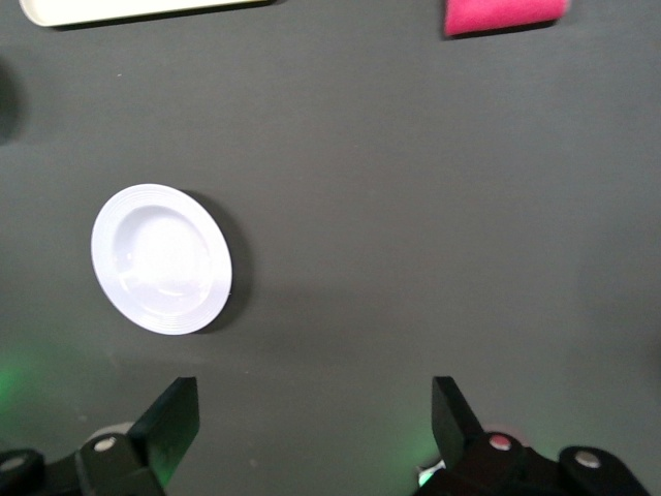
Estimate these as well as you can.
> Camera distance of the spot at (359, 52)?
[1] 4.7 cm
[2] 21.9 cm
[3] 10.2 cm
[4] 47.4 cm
[4] 47.4 cm
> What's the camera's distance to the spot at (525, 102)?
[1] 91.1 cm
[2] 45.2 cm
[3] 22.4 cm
[2] 45.2 cm
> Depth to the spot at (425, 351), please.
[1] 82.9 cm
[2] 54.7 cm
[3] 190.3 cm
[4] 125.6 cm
[2] 54.7 cm
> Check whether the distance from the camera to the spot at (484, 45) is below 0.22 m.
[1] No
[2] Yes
[1] No
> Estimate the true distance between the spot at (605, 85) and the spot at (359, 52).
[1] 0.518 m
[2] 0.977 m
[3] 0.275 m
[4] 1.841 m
[3] 0.275 m
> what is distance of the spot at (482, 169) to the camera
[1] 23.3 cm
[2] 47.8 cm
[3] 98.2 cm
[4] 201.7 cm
[2] 47.8 cm
